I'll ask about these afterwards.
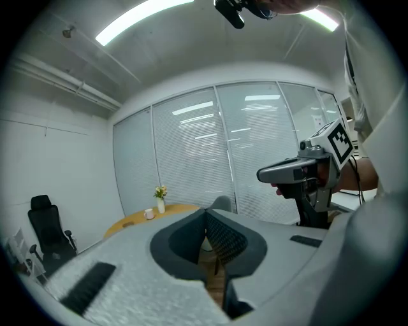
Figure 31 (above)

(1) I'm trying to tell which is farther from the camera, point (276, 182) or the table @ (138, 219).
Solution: the table @ (138, 219)
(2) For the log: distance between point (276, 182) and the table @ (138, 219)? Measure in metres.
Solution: It's about 1.25 metres.
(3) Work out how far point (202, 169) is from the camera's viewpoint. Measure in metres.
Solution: Around 1.33 metres.
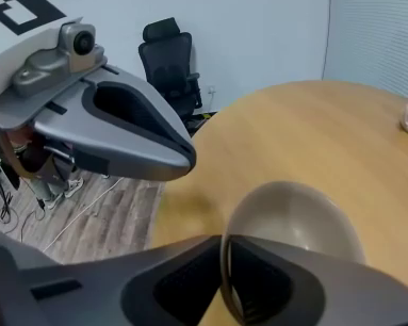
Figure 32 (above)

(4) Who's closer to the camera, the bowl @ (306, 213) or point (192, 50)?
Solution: Should be the bowl @ (306, 213).
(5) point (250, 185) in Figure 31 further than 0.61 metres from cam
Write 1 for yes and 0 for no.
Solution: 1
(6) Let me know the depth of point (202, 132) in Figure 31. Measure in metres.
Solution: Around 1.33 metres.
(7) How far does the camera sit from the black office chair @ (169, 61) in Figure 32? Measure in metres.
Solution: 1.33 metres or so.
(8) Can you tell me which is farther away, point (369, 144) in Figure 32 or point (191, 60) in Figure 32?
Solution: Point (191, 60) in Figure 32, it's more distant.
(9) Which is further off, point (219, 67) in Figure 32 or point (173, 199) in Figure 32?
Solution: Point (219, 67) in Figure 32, I'd say.
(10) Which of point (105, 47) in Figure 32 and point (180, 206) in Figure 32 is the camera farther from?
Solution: My answer is point (105, 47) in Figure 32.
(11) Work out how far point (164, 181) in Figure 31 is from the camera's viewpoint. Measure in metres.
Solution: About 1.40 metres.
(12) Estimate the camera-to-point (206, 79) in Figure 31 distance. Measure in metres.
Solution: Roughly 1.32 metres from the viewpoint.
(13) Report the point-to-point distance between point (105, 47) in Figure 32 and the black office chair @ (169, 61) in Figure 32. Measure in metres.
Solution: Roughly 0.80 metres.
